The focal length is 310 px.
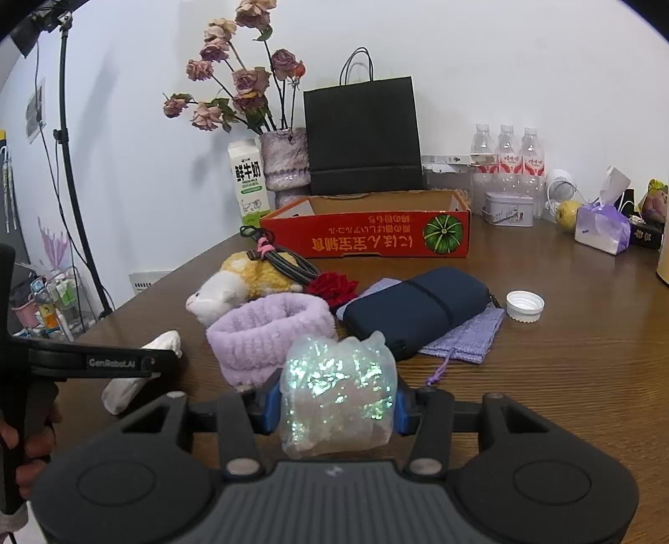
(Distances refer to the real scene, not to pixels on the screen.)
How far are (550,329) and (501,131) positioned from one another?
575 millimetres

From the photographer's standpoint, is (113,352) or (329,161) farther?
(329,161)

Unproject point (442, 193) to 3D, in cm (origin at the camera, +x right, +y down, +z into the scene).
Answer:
(22.0, -22.5, 58.9)

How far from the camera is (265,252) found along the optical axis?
1.105ft

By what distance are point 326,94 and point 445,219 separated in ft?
1.388

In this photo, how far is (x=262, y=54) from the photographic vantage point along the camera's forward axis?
0.639 m

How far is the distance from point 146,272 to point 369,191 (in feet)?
3.317

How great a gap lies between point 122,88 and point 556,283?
143.9 cm

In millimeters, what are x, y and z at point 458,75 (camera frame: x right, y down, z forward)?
(293, -542, 552)

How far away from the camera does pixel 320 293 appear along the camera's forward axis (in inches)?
12.27

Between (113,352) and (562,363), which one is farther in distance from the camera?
(562,363)

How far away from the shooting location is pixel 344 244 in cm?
46.3

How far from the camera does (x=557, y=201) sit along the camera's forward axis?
1.854ft

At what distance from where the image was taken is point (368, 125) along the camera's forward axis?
0.585m

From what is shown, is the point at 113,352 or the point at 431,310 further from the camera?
the point at 431,310

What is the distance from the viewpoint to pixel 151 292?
46.8 centimetres

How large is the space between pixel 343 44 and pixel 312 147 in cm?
31.4

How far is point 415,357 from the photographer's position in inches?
9.55

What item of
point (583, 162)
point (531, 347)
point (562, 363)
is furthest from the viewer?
point (583, 162)

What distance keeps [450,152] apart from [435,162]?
0.113 meters

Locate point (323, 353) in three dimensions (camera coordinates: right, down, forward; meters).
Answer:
(-0.005, 0.020, 0.121)

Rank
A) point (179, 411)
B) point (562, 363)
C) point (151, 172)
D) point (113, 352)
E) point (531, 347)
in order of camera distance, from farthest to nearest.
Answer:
point (151, 172) > point (531, 347) > point (562, 363) > point (113, 352) > point (179, 411)

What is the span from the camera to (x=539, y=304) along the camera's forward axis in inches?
10.06
